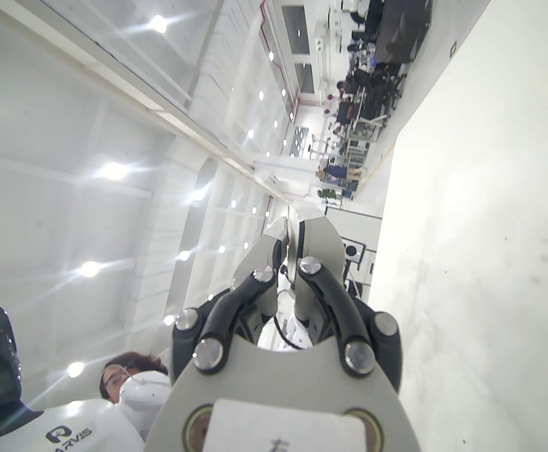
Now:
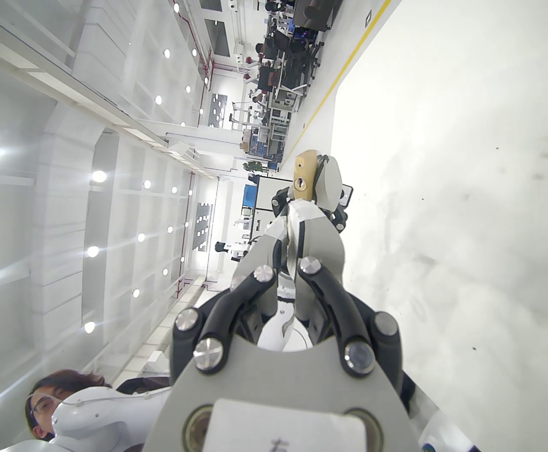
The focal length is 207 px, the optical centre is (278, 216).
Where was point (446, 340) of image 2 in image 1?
[438, 423]
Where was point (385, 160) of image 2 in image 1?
[423, 222]
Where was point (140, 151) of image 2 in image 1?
[231, 176]
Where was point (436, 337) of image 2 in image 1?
[433, 417]
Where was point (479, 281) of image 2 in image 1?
[468, 372]
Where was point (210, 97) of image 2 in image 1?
[294, 130]
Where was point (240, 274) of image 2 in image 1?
on the gripper
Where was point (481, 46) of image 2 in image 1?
[499, 131]
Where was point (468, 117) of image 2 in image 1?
[481, 201]
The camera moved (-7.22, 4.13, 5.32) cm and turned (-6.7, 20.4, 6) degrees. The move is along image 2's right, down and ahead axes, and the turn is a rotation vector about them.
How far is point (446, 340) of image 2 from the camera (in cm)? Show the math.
In image 1: (438, 423)
Lens distortion: too large to triangulate
Depth: about 20.4 cm
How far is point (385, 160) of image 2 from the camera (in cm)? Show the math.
In image 1: (423, 222)
Lens distortion: small
With the camera's turn undone = (423, 222) rotated by (6.7, -20.4, -6) degrees = (331, 189)
Shift in x = 331 - 385 = -54 px
Pixels from centre = 331 - 278 = 53 px
Depth = (focal length * move right - pixels from centre * move ahead) / shift = (207 * (-7.22) - 53 * 5.32) / (-54) = (-1494.54 - 281.96) / (-54) = -1776.5 / (-54) = 32.9 cm
